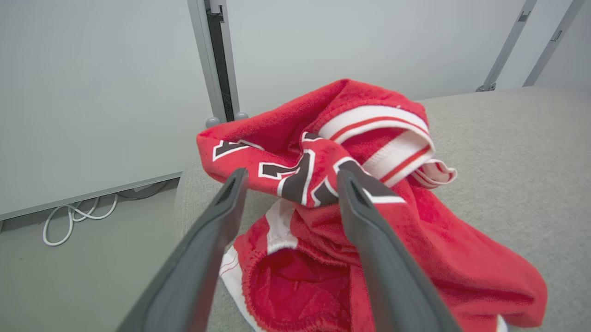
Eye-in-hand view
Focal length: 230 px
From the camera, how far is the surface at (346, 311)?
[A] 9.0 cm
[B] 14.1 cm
[B] 14.1 cm

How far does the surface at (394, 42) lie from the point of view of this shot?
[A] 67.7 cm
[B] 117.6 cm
[A] 67.7 cm

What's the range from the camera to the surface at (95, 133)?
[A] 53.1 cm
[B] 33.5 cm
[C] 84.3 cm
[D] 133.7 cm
[A] 53.1 cm

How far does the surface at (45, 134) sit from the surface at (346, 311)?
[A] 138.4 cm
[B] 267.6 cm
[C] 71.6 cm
[C] 71.6 cm

